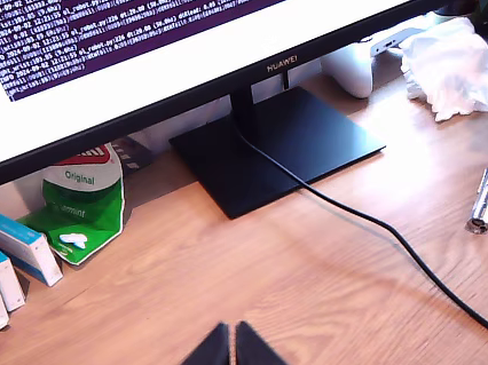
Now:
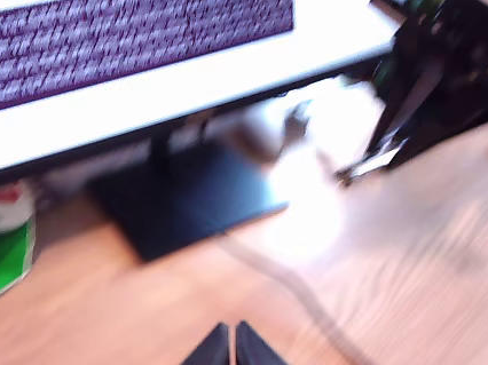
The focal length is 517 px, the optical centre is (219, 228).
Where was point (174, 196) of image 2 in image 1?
[260, 147]
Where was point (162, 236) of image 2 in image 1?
[248, 189]
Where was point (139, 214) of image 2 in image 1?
[225, 168]
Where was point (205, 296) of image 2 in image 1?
[295, 248]
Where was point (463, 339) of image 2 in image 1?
out of view
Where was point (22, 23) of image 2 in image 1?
out of view
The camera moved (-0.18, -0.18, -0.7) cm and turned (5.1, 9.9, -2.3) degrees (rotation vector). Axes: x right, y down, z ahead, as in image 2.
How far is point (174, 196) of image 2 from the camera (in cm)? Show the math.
In image 1: (260, 147)
Lens distortion: small
Without the rotation = (260, 147) rotated by (-5.1, -9.9, 2.3) degrees = (173, 194)
Parallax in y = 194 − 196 = -2 px, too small to triangulate
Estimated depth ≈ 64.9 cm
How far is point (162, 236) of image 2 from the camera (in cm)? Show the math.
In image 1: (248, 189)
Lens distortion: small
Without the rotation = (248, 189) rotated by (-5.1, -9.9, 2.3) degrees = (159, 235)
Parallax in x = 159 − 162 = -3 px, too small to triangulate
Estimated depth ≈ 57.9 cm
